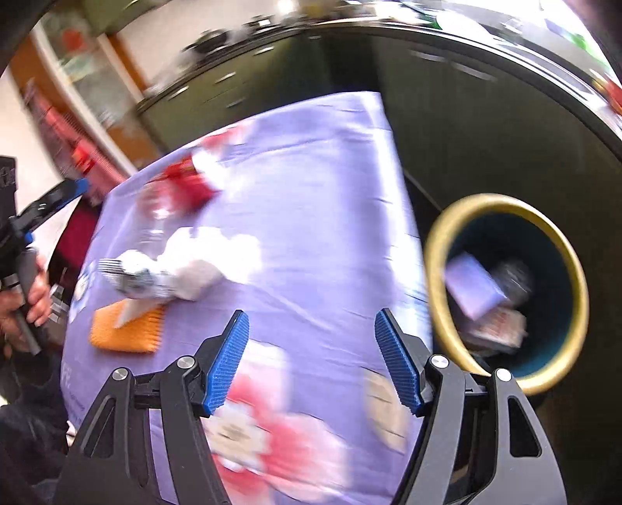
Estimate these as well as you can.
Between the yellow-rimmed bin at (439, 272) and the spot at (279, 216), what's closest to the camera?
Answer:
the yellow-rimmed bin at (439, 272)
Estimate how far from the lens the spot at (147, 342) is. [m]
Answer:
0.192 metres
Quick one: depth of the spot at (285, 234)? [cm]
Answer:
22.9 centimetres
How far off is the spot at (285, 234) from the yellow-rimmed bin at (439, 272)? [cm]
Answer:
15.6 centimetres
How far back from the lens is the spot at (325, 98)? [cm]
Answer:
32.2 centimetres
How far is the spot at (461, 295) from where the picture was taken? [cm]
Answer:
23.8 centimetres
